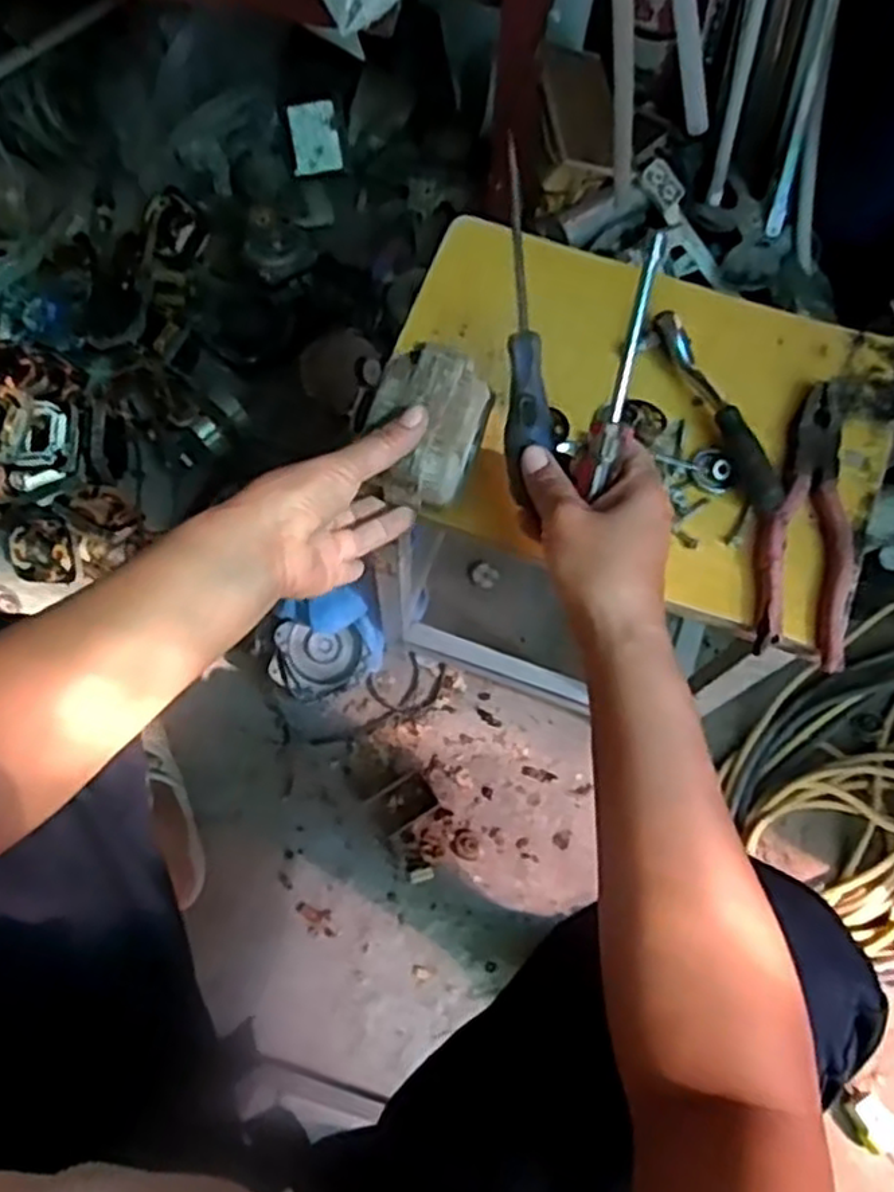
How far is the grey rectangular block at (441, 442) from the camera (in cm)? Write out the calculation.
Edges: (430, 343), (431, 509)
Real size across the line of sight: about 9.9 cm
Apparent size = sqrt((431 - 430)^2 + (509 - 343)^2) = 166 px
Focal length: about 860 px
Depth = focal length * real size / apparent size = 860 * 9.9 / 166 = 51.3 cm
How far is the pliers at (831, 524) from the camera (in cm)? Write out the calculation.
Edges: (826, 383), (826, 673)
Real size across the line of sight: about 18.3 cm
Apparent size = 673 - 383 = 290 px
Depth = focal length * real size / apparent size = 860 * 18.3 / 290 = 54.3 cm
